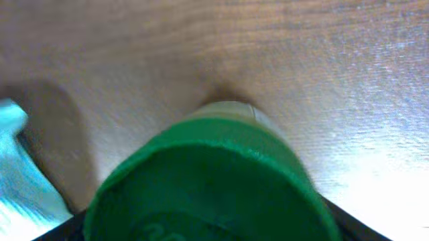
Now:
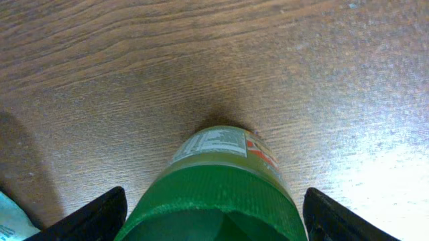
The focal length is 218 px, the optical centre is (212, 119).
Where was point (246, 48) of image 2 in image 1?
[335, 42]
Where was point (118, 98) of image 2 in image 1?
[185, 83]
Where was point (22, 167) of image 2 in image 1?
[67, 148]
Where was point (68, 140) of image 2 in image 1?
[121, 124]
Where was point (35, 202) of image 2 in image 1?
[75, 187]
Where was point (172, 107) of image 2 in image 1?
[244, 99]
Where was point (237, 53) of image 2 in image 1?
[325, 47]
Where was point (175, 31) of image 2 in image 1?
[260, 17]
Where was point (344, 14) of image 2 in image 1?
out of view
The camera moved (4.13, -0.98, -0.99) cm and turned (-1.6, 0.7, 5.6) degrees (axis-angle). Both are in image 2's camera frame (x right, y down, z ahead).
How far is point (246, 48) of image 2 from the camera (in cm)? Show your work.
In image 1: (335, 42)
Lens distortion: small
Without the rotation = (335, 42) rotated by (1.6, -0.7, -5.6) degrees = (324, 24)
Shift in x = 324 - 246 = 78 px
Pixels from centre = 324 - 212 = 112 px
Depth = (focal length * move right - pixels from centre * move ahead) / shift = (218 * 4.13 - 112 * (-0.99)) / 78 = (900.34 - (-110.88)) / 78 = 1011.22 / 78 = 13.0 cm
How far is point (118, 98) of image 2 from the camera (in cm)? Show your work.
In image 1: (185, 83)
Lens distortion: small
Without the rotation = (185, 83) rotated by (1.6, -0.7, -5.6) degrees = (178, 80)
Shift in x = 178 - 118 = 60 px
Pixels from centre = 178 - 212 = -34 px
Depth = (focal length * move right - pixels from centre * move ahead) / shift = (218 * 4.13 - (-34) * (-0.99)) / 60 = (900.34 - 33.66) / 60 = 866.68 / 60 = 14.4 cm
